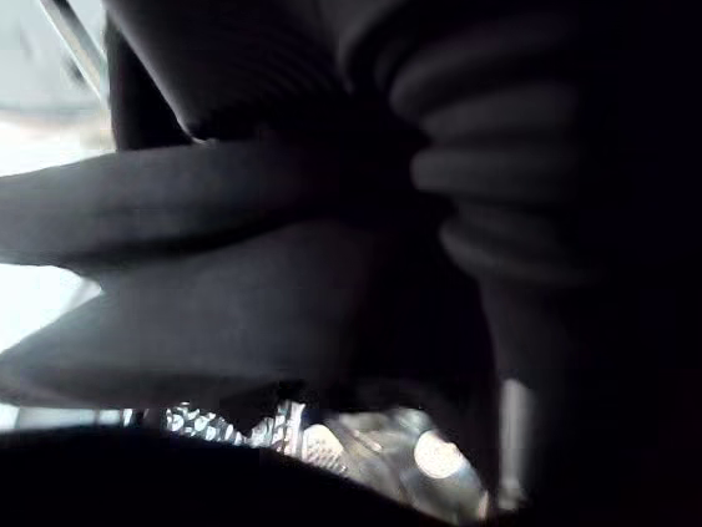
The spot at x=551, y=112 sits 6 cm from the camera.
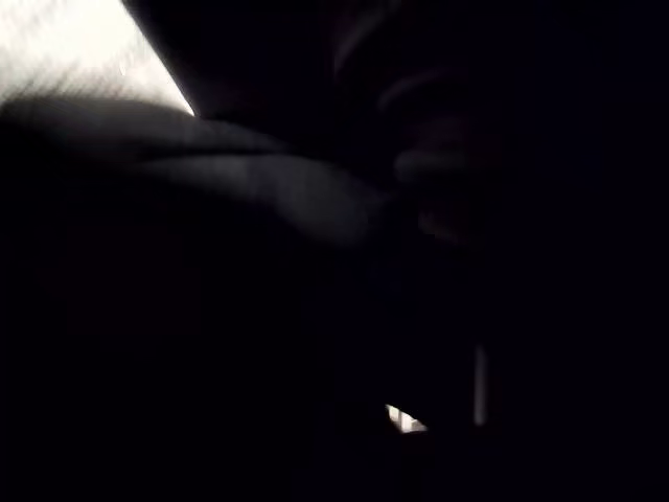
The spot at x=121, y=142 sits 9 cm from the camera.
